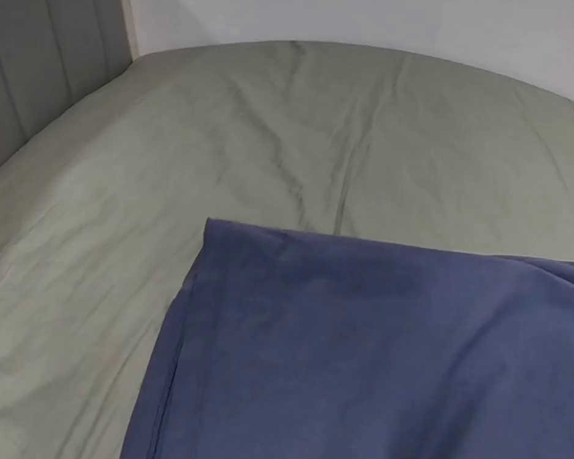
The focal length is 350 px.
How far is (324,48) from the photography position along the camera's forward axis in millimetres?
792

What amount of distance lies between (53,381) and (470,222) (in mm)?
357

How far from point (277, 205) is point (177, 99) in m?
0.341

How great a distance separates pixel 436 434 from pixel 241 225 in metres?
0.204

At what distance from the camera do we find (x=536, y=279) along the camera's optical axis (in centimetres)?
21.8

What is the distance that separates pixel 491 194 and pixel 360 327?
0.236 meters

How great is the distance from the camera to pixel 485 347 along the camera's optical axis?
184mm

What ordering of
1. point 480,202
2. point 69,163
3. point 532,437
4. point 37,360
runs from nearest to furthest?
point 532,437 → point 37,360 → point 480,202 → point 69,163

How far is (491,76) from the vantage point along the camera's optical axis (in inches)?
29.95

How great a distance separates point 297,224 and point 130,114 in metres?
0.386

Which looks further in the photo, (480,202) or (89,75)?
(89,75)

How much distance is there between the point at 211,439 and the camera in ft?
0.501

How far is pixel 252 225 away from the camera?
27.9 centimetres

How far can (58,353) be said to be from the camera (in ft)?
0.652

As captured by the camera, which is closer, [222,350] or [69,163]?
[222,350]

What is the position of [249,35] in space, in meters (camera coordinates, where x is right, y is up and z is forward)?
(-0.110, 0.541, 0.883)

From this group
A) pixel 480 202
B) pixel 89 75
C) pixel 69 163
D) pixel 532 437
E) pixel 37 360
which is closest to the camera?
pixel 532 437

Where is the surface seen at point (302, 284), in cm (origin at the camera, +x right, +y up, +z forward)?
(1.0, -3.6, 22.7)

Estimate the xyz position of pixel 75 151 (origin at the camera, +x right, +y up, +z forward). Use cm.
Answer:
(-29.1, 12.5, 43.3)

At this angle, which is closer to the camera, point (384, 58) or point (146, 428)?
point (146, 428)

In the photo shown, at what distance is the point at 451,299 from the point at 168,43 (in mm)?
1017

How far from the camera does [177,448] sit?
14.9 cm

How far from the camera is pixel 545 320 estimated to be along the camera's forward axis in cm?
19.7
